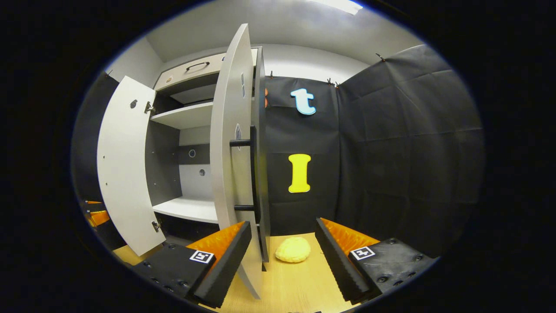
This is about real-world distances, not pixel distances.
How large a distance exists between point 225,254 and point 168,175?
704mm

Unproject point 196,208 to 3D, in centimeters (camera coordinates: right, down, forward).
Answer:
(-34.6, 23.2, 47.2)

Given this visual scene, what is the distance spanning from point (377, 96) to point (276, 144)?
2.582 ft

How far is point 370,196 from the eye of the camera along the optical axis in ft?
2.27

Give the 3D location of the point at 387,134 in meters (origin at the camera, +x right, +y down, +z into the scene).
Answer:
(0.607, -0.165, 0.590)

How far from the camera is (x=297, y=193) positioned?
37.88 inches

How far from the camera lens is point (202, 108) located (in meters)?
0.44

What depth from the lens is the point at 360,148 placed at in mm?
796

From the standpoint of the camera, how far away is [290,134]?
96.6 cm

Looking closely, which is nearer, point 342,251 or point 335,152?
point 342,251

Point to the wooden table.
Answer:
(295, 282)

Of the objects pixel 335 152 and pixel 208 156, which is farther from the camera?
pixel 335 152

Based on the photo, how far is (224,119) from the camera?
150 millimetres

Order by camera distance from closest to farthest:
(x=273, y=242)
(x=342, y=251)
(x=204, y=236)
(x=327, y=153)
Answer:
(x=342, y=251)
(x=204, y=236)
(x=273, y=242)
(x=327, y=153)

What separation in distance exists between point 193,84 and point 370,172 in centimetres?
108.7

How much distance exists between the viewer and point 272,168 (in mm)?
954

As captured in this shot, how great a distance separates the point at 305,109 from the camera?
97.7 centimetres

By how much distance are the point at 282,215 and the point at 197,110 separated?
3.025 ft
